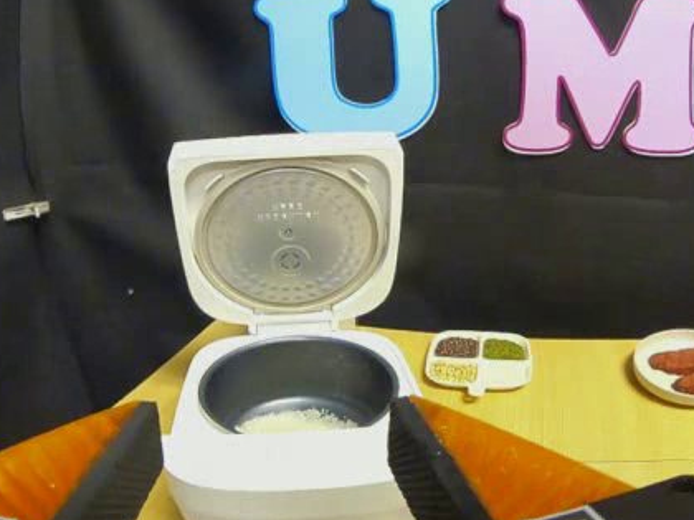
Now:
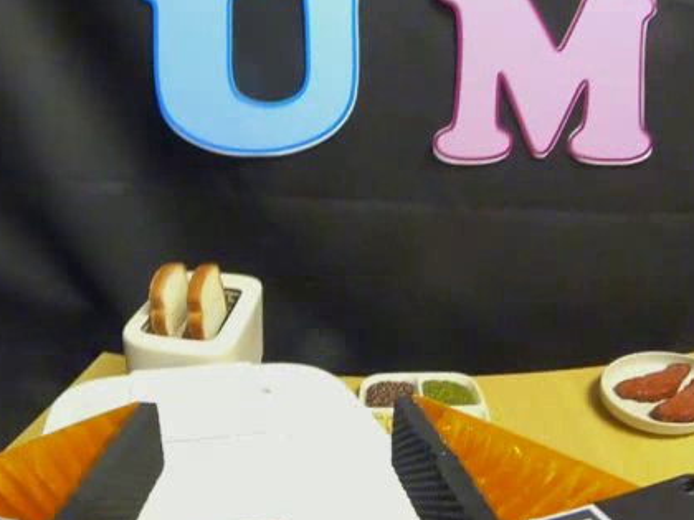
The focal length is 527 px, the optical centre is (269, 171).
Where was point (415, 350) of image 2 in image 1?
[488, 310]
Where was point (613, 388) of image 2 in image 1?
[646, 360]
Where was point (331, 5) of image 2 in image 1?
[413, 23]
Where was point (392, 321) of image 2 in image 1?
[470, 285]
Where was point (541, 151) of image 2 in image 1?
[598, 143]
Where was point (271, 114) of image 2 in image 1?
[369, 113]
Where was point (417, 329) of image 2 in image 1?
[490, 292]
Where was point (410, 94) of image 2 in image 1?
[484, 95]
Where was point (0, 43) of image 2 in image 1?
[146, 58]
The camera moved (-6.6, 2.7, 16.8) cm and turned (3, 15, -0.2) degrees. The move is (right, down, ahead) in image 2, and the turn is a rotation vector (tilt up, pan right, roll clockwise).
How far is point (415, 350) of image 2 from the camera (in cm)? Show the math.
Same point in image 1: (488, 310)
Lens distortion: too large to triangulate
Estimated depth ≈ 75.4 cm
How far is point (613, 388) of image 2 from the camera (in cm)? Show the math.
Same point in image 1: (646, 360)
Lens distortion: too large to triangulate
Estimated depth ≈ 55.6 cm
